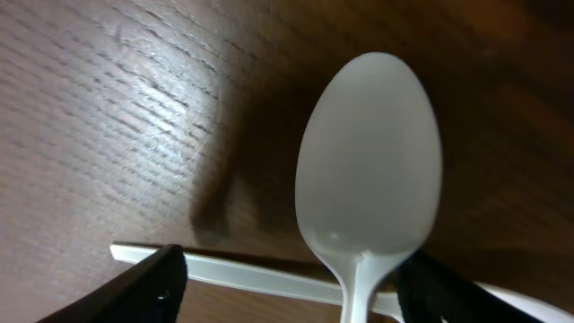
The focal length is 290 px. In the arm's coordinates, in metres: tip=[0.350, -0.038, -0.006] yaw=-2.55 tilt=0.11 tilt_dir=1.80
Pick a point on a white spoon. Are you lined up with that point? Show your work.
White spoon: pixel (368, 184)
Going straight down, the gripper lands at: (284, 246)
Offset right in the picture ≈ 0.021 m
Offset up in the picture ≈ 0.037 m
Picture right, in the arm's axes = (cos(yaw), sin(yaw)) = (cos(-2.55), sin(-2.55)) = (-0.830, -0.558)
Picture up, in the arm's axes = (-sin(yaw), cos(yaw)) = (0.558, -0.830)
Move = offset right * picture right + offset up * picture up = 0.021 * (-0.830, -0.558) + 0.037 * (0.558, -0.830) = (0.003, -0.042) m
Goal = tip + move = (0.350, -0.038) + (0.003, -0.042) = (0.353, -0.080) m
Distance to move = sqrt(0.003^2 + (-0.042)^2) = 0.042 m
Lined up (within 0.02 m)? 0.042 >= 0.02, so no
